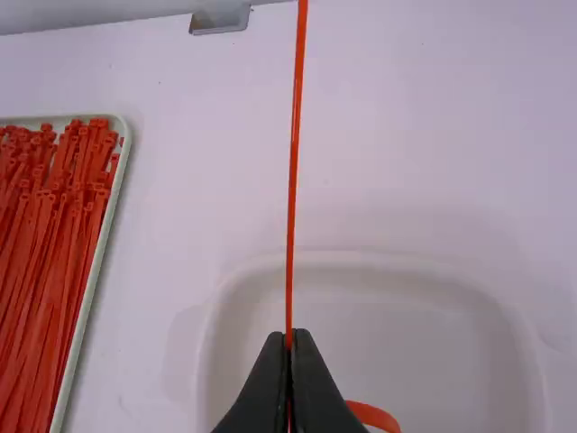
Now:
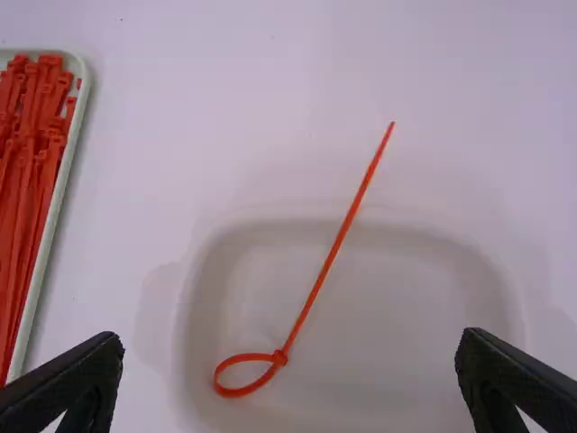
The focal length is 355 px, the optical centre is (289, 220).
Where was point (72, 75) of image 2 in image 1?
[117, 134]
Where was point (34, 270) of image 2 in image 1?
[80, 310]
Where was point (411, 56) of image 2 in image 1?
[423, 101]
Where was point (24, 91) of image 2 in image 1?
[77, 150]
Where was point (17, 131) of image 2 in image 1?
[70, 185]
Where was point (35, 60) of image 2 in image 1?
[87, 124]
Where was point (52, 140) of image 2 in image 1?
[98, 193]
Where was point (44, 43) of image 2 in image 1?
[95, 107]
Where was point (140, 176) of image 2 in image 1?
[172, 223]
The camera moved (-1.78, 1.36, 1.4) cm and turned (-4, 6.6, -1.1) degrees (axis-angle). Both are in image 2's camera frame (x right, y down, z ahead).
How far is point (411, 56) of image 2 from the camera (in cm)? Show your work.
Same point in image 1: (423, 101)
Lens distortion: small
Without the rotation = (423, 101) rotated by (4, -6.6, 1.1) degrees = (383, 80)
Parallax in x = 383 - 411 = -28 px
Pixels from centre = 383 - 289 = 94 px
Depth = (focal length × move right - pixels from centre × move ahead) / parallax = (355 × (-1.78) - 94 × 1.4) / (-28) = (-631.9 - 131.6) / (-28) = -763.5 / (-28) = 27.3 cm
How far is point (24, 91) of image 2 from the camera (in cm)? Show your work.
Same point in image 1: (77, 150)
Lens distortion: small
Without the rotation = (77, 150) rotated by (4, -6.6, 1.1) degrees = (14, 112)
Parallax in y = 112 - 91 = 21 px
Pixels from centre = 112 - 220 = -108 px
Depth = (focal length × move down - pixels from centre × move ahead) / parallax = (355 × 1.36 - (-108) × 1.4) / 21 = (482.8 - (-151.2)) / 21 = 634 / 21 = 30.2 cm
